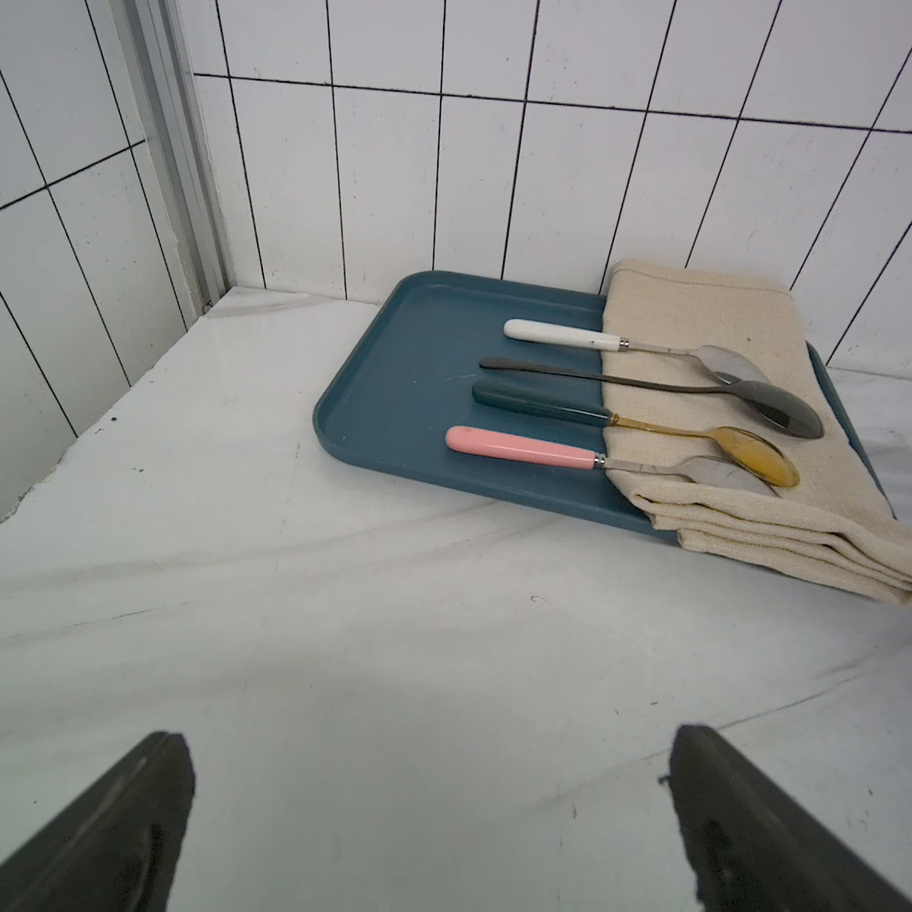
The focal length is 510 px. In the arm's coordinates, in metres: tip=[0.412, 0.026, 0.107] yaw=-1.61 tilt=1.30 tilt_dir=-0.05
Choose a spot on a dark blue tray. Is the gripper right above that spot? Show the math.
Dark blue tray: at (394, 380)
Spot straight below the gripper: (397, 872)
Error right in the image ~ -0.008 m
Error up in the image ~ 0.245 m
Image right, in the arm's axes = (cos(yaw), sin(yaw)) = (cos(-1.61), sin(-1.61)) = (-0.039, -0.999)
Image up, in the arm's axes = (-sin(yaw), cos(yaw)) = (0.999, -0.039)
Move = error right * image right + error up * image up = -0.008 * (-0.039, -0.999) + 0.245 * (0.999, -0.039) = (0.245, -0.002) m
New position = tip + move = (0.412, 0.026) + (0.245, -0.002) = (0.657, 0.024) m
Distance to move = sqrt(0.245**2 + (-0.002)**2) = 0.245 m
Lined up (within 0.02 m)? 0.245 >= 0.02, so no
